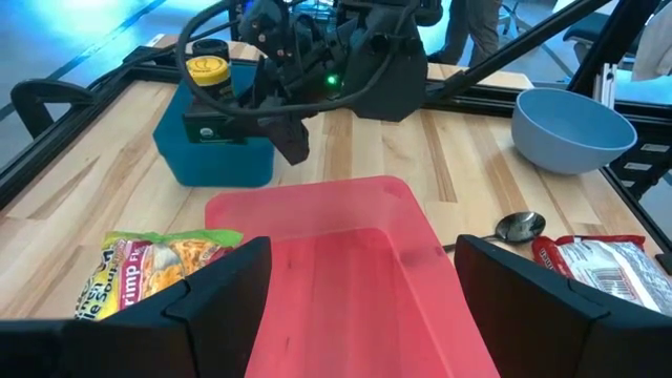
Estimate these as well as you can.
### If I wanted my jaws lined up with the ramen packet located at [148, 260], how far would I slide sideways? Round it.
0.15 m left

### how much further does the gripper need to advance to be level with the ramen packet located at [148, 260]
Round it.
approx. 0.11 m

